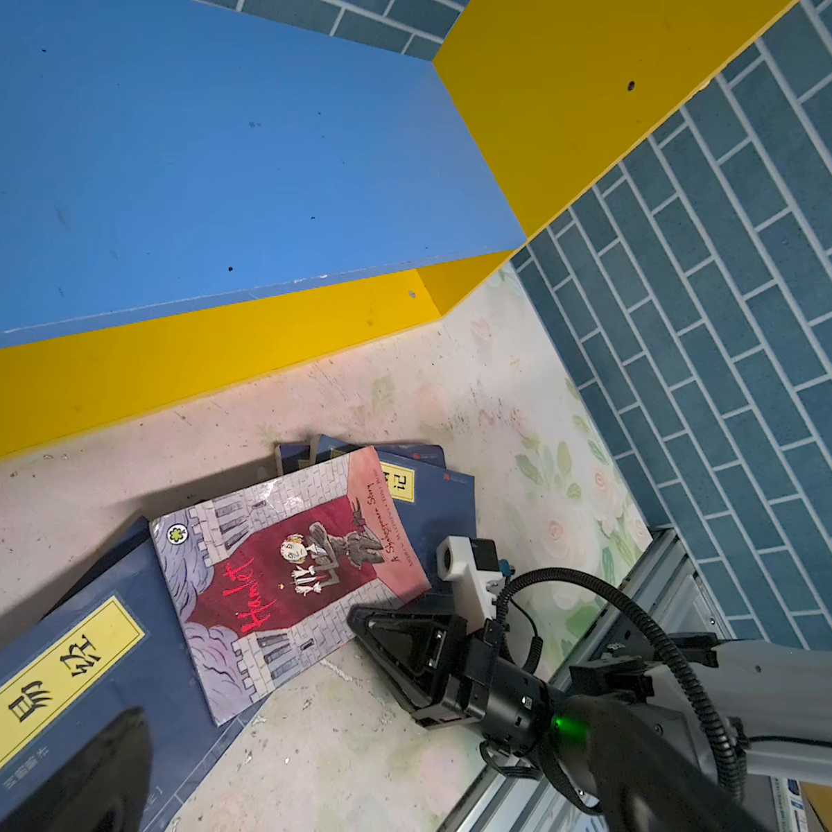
What's the forward offset of the emblem-marked navy book @ [102, 660] from the fingertips along the tool axis in centimetres? 13.3 centimeters or so.
Where is the emblem-marked navy book @ [102, 660] left-right relative to the gripper fingers, and how far in centimetres? Close to 15.1 centimeters left.
